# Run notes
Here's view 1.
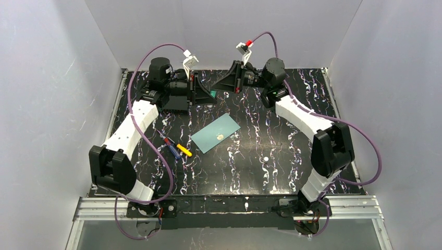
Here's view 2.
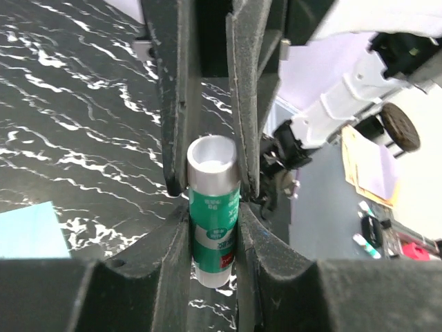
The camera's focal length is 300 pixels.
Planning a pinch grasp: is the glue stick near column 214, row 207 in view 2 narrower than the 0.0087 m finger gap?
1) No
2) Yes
1

